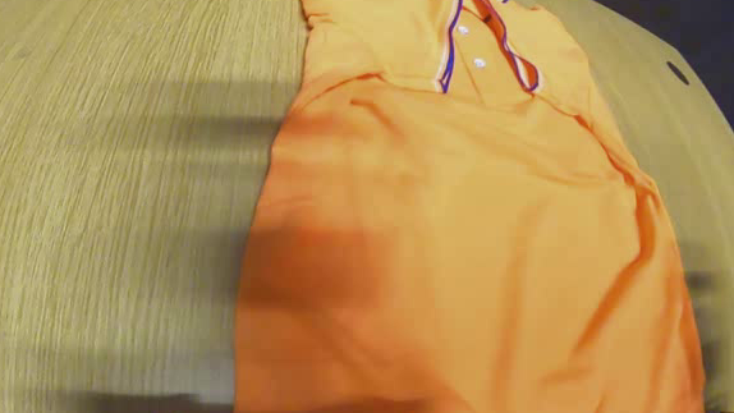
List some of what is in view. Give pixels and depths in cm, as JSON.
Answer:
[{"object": "polo shirt", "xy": [471, 270], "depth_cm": 20.3}, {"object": "table", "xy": [23, 219], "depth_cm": 15.6}]

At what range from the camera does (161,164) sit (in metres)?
0.193

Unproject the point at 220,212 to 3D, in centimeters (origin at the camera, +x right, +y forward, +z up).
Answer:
(-7.0, 18.9, -0.2)

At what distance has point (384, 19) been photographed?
0.295 meters

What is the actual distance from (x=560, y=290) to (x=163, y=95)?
0.873ft

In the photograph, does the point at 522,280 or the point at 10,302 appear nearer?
the point at 10,302

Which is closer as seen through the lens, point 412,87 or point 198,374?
point 198,374

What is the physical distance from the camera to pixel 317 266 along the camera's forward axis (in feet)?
0.596

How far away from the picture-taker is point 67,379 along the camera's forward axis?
0.418ft

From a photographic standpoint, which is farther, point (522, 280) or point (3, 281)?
point (522, 280)

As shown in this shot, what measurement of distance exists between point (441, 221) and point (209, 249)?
118mm

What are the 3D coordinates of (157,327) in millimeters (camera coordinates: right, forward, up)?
(-90, 153, -59)

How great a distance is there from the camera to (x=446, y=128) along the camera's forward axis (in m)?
0.246

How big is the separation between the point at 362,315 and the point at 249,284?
0.053 meters

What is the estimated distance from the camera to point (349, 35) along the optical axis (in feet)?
0.871

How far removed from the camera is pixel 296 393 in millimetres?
150

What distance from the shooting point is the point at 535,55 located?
328mm
